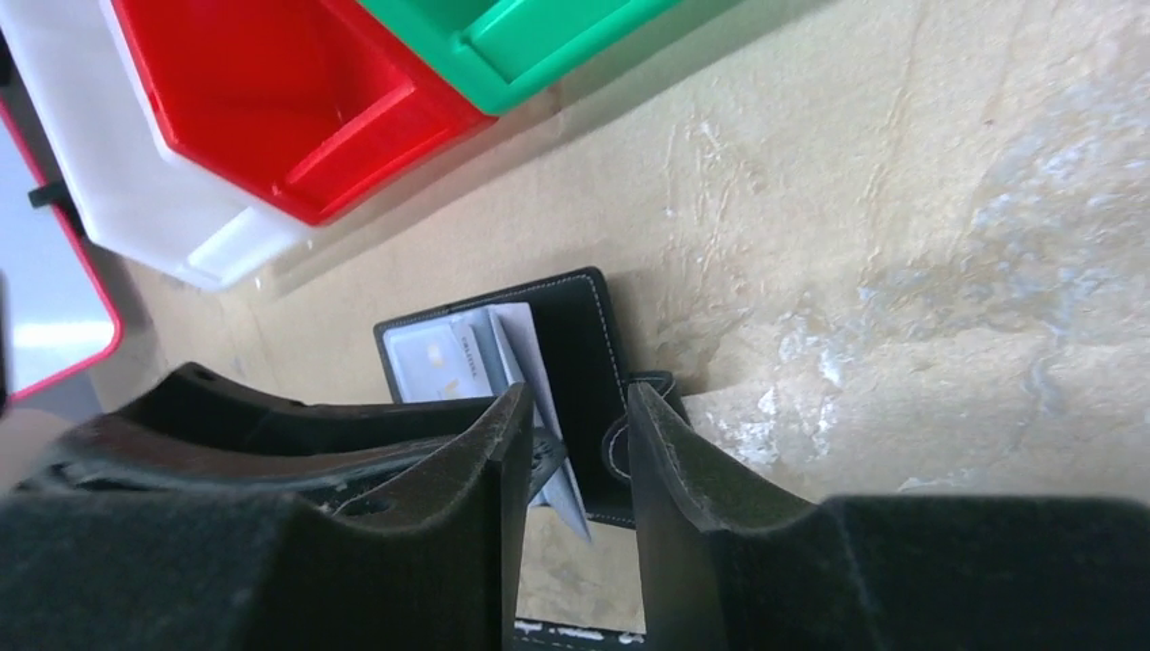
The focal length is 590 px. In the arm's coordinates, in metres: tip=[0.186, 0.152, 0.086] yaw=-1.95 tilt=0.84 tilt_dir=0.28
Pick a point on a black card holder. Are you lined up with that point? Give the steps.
Black card holder: pixel (568, 299)
Where the gripper would land, going straight down: (704, 330)
Error right in the image: about -0.048 m
Error up in the image: about 0.009 m
Image right, in the arm's axes = (cos(yaw), sin(yaw)) = (cos(-1.95), sin(-1.95)) = (-0.370, -0.929)
Image up, in the arm's axes = (-sin(yaw), cos(yaw)) = (0.929, -0.370)
Move = error right * image right + error up * image up = -0.048 * (-0.370, -0.929) + 0.009 * (0.929, -0.370) = (0.026, 0.041) m
Target = tip + move = (0.186, 0.152) + (0.026, 0.041) = (0.212, 0.193) m
Length of the move = sqrt(0.026^2 + 0.041^2) = 0.049 m
Lined up (within 0.02 m)? 0.049 >= 0.02, so no
